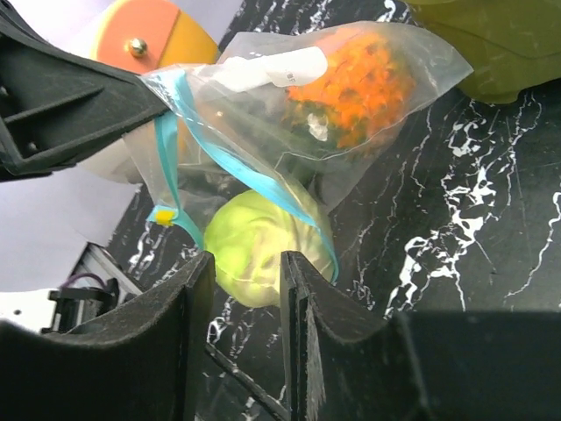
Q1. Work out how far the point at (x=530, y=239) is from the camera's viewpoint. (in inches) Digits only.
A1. 12.7

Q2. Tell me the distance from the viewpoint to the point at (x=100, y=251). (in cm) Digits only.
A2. 74.9

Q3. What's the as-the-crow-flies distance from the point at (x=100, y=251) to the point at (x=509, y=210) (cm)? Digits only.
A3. 70.2

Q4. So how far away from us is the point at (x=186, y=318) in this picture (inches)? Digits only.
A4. 4.2

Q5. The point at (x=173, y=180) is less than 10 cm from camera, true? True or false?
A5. false

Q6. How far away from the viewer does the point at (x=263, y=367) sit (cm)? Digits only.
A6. 42.1

